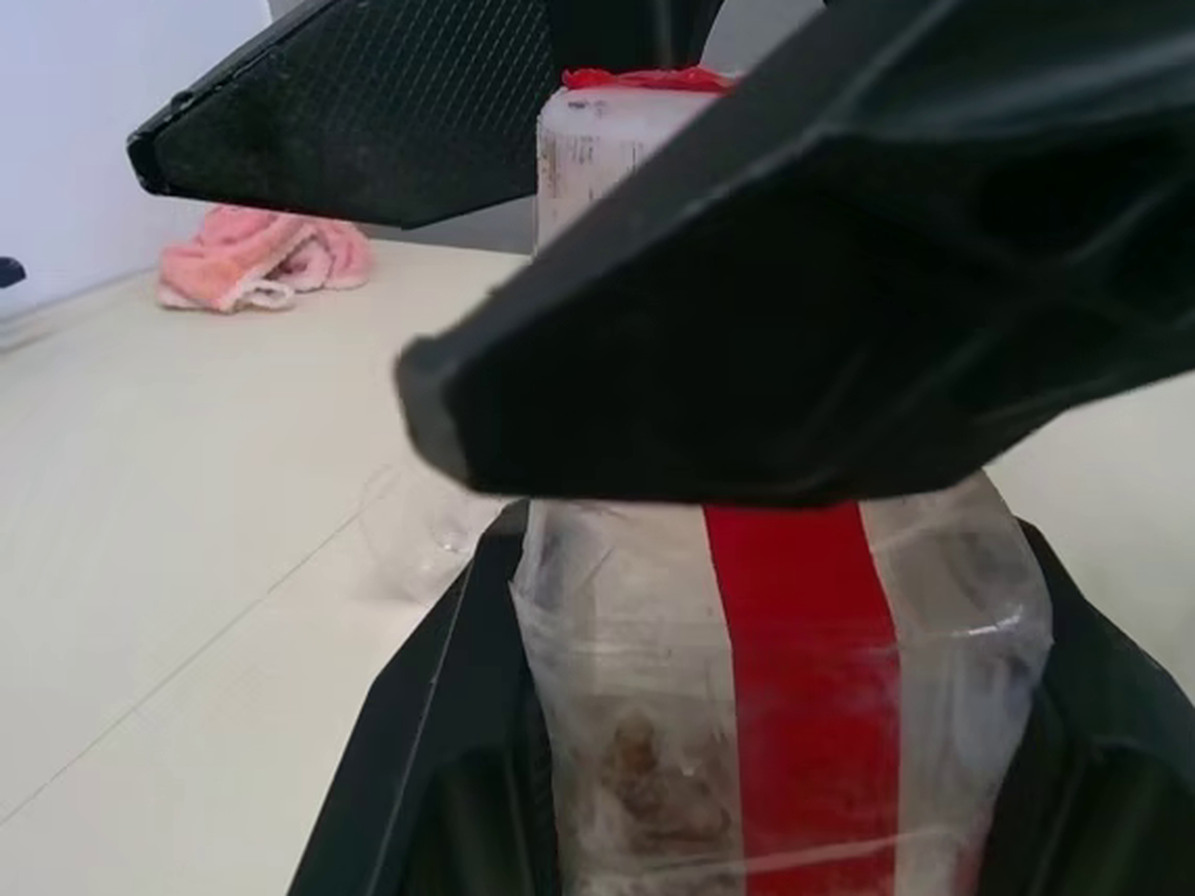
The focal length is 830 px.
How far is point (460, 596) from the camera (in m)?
0.07
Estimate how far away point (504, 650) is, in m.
0.06
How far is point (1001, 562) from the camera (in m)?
0.06
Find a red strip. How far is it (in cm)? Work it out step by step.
Position in the image: (805, 704)
Opposite edges: (738, 726), (900, 709)
Span in the image = √((900 − 738)² + (726 − 709)²) = 163 px
Actual span ≈ 1.2 cm
Distance from the camera = focal length × actual span / span in the image = 830 × 1.2 / 163 = 6.1 cm
